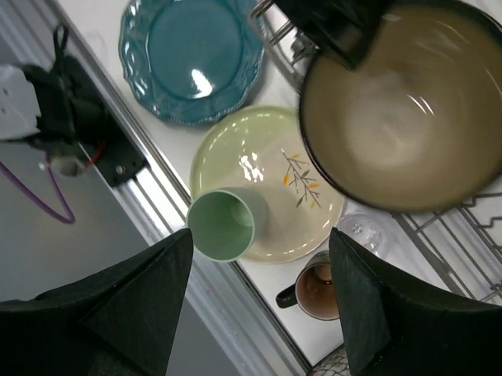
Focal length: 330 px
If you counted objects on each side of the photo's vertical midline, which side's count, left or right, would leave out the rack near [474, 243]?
Left.

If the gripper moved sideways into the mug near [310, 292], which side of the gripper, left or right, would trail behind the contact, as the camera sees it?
Left.

